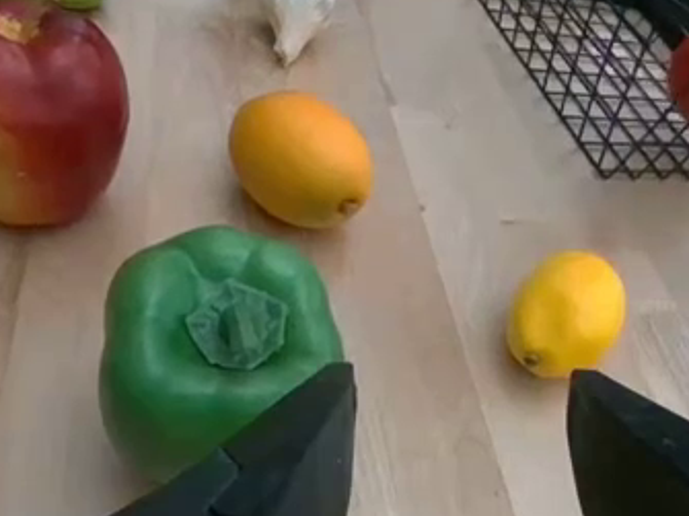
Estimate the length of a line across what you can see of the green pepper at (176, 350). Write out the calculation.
Physical size ~ 7.4 cm
Edges: (99, 406), (304, 259)
Apparent size = sqrt((304 - 99)**2 + (406 - 259)**2) = 252 px
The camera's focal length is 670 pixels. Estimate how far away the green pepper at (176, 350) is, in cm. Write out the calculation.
Distance from the camera = focal length * physical size / apparent size = 670 * 7.4 / 252 = 19.7 cm
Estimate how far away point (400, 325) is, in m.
0.309
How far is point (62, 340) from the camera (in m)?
0.257
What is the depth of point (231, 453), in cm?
7.2
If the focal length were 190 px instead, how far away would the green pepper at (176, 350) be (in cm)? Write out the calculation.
Distance from the camera = focal length * physical size / apparent size = 190 * 7.4 / 252 = 5.6 cm
